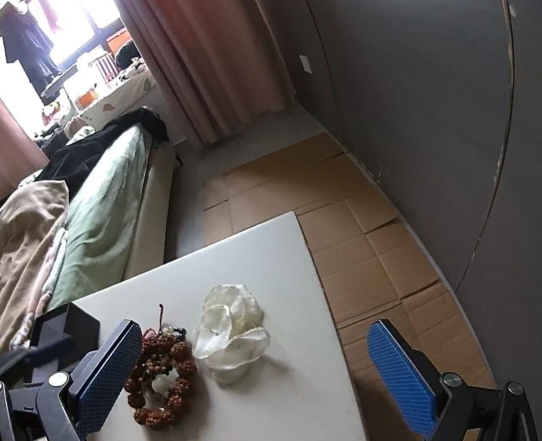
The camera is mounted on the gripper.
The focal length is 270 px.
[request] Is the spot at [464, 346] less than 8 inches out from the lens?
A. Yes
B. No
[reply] B
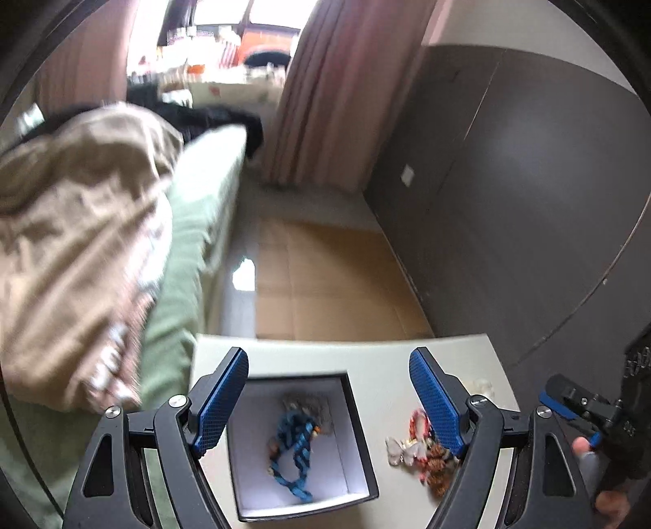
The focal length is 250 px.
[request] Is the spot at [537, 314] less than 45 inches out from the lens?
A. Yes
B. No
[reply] A
